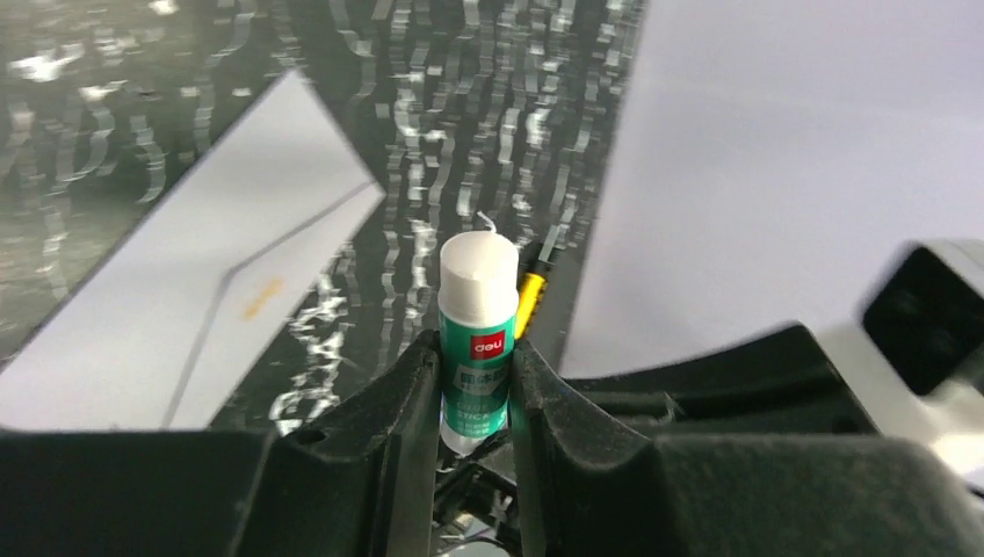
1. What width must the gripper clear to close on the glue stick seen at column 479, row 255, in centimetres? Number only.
1.8
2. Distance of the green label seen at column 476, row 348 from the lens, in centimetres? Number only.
12.3
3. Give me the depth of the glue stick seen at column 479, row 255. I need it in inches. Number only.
4.5
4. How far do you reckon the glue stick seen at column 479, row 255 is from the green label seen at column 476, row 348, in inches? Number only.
0.9
